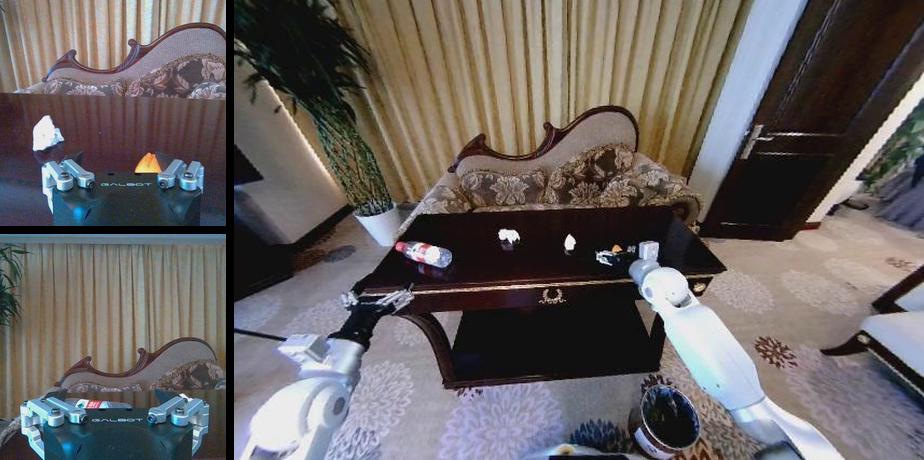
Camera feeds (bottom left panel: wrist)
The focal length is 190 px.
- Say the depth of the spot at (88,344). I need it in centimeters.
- 242.0 cm.
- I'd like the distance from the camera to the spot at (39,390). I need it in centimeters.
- 236.5 cm.
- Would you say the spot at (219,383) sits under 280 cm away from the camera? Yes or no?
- Yes.
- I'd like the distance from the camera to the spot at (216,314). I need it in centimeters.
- 262.5 cm.
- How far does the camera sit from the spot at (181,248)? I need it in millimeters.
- 2598 mm.
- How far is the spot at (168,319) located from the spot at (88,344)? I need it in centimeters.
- 112.4 cm.
